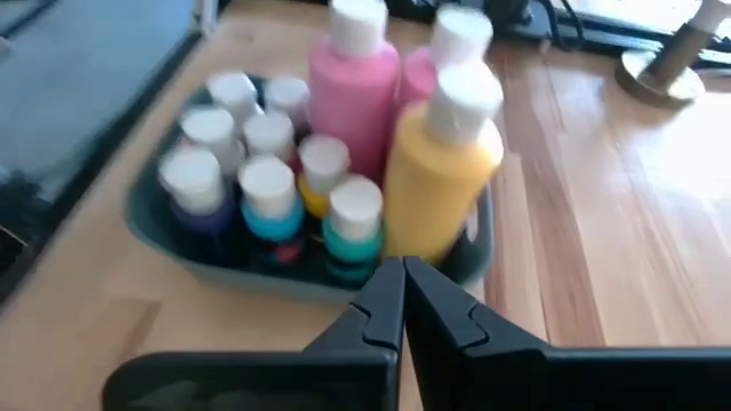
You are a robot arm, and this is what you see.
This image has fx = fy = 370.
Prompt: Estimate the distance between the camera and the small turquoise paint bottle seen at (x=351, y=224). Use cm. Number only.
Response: 19.0

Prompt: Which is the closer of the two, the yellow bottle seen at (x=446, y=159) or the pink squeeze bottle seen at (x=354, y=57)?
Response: yellow bottle

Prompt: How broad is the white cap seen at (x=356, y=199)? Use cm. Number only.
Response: 2.6

